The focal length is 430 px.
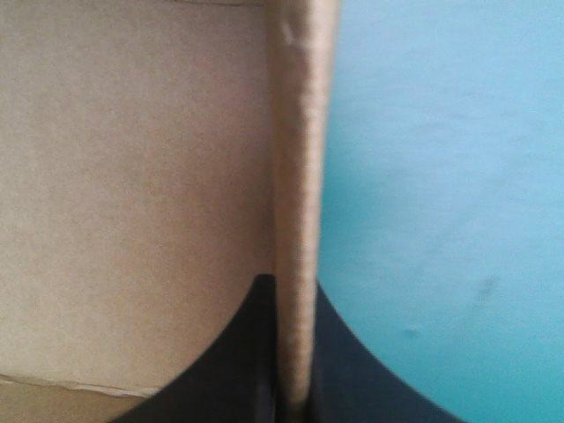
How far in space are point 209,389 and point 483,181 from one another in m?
0.163

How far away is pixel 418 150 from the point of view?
0.191 metres

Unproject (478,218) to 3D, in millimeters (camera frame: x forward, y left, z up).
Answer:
(195, -88, -12)

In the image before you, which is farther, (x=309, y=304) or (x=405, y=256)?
(x=405, y=256)

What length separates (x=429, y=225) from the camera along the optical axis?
19.7 centimetres

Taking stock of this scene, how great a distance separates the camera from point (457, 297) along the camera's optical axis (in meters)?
0.203

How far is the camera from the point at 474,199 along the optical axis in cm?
19.4

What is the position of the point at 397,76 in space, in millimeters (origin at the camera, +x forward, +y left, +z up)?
(184, -49, 48)

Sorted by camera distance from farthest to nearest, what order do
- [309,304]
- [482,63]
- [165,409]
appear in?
[482,63] > [309,304] > [165,409]

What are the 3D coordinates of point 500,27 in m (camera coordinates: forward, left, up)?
(0.179, -0.089, 0.066)

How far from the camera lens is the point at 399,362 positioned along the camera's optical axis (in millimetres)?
209

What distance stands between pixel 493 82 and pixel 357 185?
2.77 inches

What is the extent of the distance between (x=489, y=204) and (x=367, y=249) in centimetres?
5.7

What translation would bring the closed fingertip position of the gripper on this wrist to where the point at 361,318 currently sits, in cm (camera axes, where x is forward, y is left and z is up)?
(8.4, -3.7, -2.8)

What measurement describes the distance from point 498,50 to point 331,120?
0.239 feet

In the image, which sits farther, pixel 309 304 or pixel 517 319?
pixel 517 319

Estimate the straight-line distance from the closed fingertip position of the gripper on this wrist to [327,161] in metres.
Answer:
0.086

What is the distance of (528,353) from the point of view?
206 mm

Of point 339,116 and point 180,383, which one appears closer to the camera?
point 180,383

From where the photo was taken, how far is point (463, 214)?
195 millimetres

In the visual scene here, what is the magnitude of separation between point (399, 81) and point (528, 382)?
0.508 ft

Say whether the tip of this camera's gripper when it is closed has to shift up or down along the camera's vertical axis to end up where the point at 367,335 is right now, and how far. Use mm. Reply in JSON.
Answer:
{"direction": "down", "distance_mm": 36}

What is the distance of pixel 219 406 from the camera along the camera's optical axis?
6.2 cm

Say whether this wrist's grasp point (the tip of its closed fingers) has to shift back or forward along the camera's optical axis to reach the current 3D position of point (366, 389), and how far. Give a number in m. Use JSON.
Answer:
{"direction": "back", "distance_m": 0.054}

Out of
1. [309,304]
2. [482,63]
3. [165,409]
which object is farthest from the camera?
[482,63]

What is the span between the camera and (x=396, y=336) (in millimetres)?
207

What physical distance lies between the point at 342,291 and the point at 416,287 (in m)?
0.034
